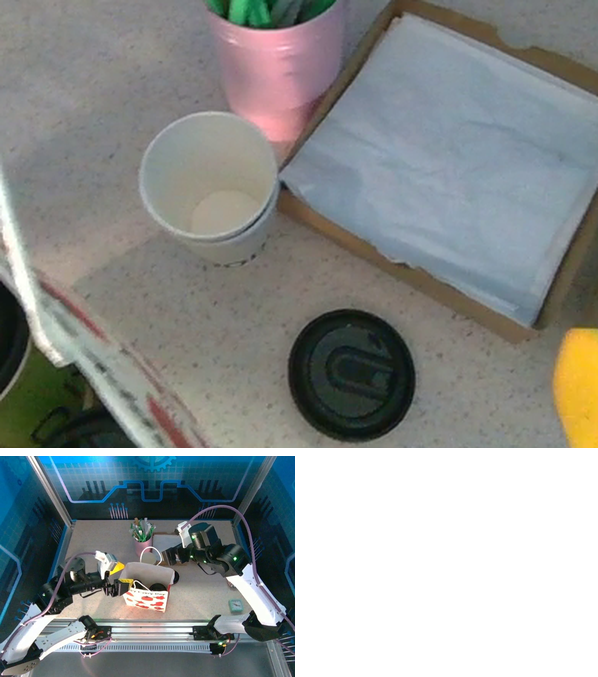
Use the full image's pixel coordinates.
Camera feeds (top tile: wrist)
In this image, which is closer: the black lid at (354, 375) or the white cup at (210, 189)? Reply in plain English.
The black lid is nearer the lens.

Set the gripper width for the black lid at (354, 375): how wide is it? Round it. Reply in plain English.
About 9 centimeters across.

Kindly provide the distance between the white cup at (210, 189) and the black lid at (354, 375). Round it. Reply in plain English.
~18 centimeters

